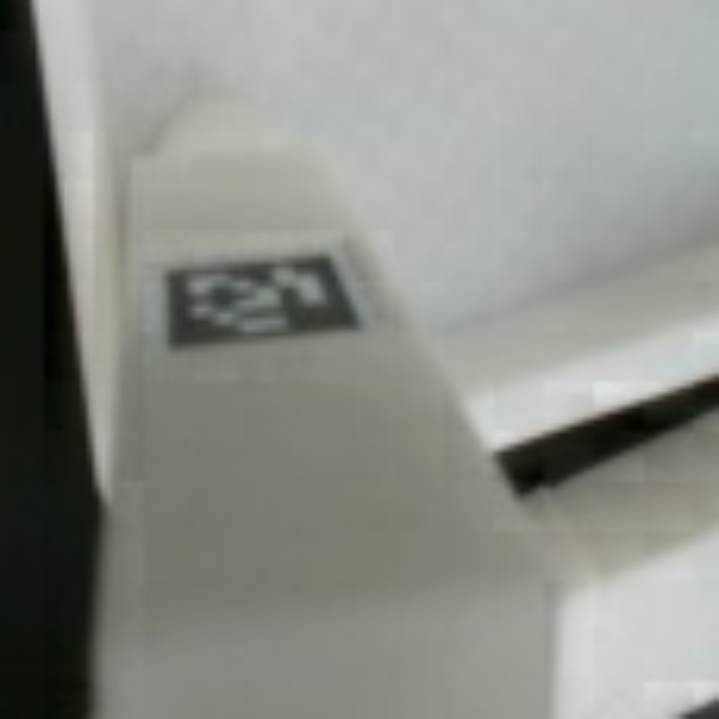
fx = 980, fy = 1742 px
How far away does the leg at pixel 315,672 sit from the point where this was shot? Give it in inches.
About 2.6 in from the camera.
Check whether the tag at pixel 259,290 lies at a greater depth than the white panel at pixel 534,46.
No
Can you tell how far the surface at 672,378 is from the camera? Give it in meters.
Looks like 0.209 m.
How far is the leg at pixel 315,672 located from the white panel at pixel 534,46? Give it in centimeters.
~14.8 cm
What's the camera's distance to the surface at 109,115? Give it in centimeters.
18.8 cm from the camera.
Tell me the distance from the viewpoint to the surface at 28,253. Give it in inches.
Around 7.5 in.
